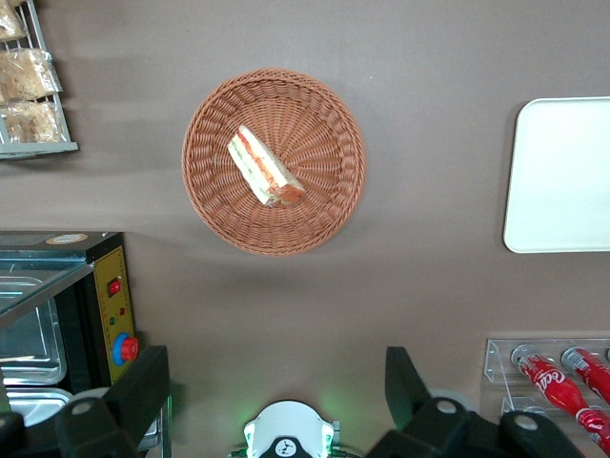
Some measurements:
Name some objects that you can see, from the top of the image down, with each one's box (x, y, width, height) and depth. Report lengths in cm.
1. gray wire rack: [0, 0, 78, 160], 57.0 cm
2. packaged bread: [0, 49, 61, 52], 56.3 cm
3. round wicker basket: [182, 69, 183, 187], 60.7 cm
4. white rectangular tray: [504, 97, 106, 156], 64.6 cm
5. packaged bread: [0, 101, 64, 42], 57.3 cm
6. packaged bread: [228, 125, 77, 81], 53.8 cm
7. black toaster oven: [0, 231, 171, 226], 58.7 cm
8. silver metal tray: [0, 299, 67, 86], 63.6 cm
9. red soda bottle: [511, 344, 99, 89], 61.7 cm
10. red soda bottle: [561, 346, 49, 58], 69.7 cm
11. silver metal tray: [7, 388, 65, 39], 63.4 cm

